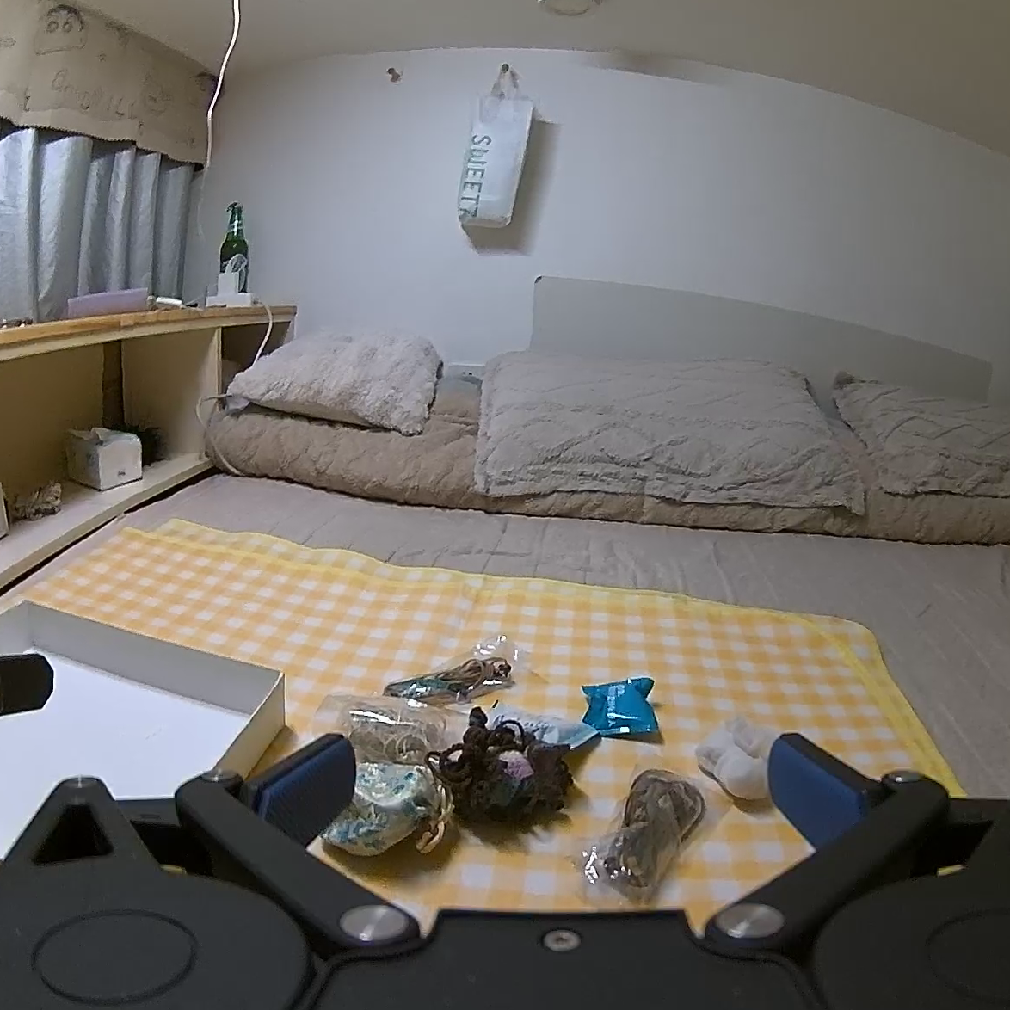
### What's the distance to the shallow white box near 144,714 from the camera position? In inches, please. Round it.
Roughly 17 inches

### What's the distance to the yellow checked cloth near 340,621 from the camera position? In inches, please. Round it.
Roughly 26 inches

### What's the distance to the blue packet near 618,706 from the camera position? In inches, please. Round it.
Roughly 21 inches

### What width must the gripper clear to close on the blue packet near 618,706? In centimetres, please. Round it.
Roughly 5 centimetres

